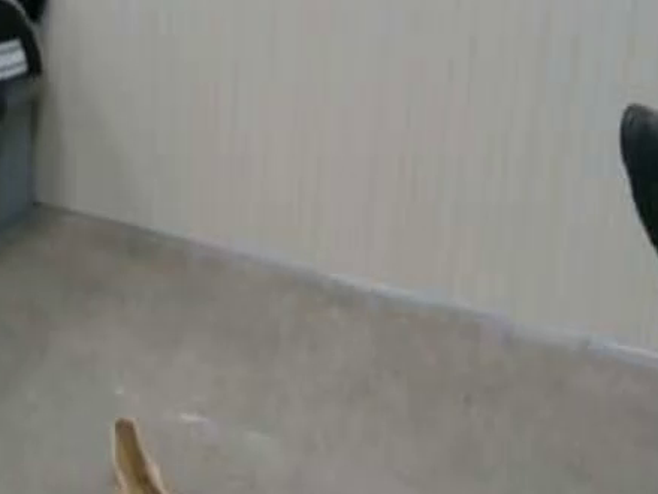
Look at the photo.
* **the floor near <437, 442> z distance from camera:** 974 mm
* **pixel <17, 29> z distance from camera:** 1201 mm
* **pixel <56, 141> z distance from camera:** 1353 mm
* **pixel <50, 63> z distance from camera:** 1317 mm
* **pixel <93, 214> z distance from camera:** 1375 mm
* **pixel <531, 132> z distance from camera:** 1177 mm
